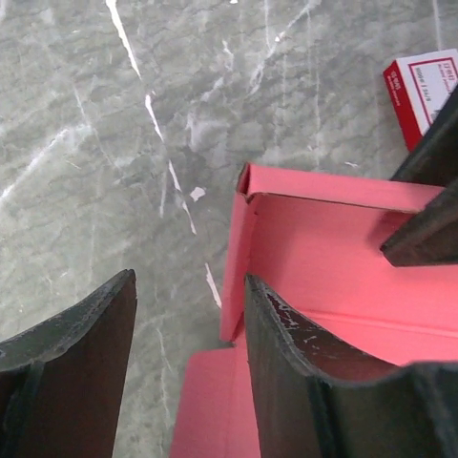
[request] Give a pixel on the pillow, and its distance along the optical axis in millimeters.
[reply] The camera can't see the pillow from here.
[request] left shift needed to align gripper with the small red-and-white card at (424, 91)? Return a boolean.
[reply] false
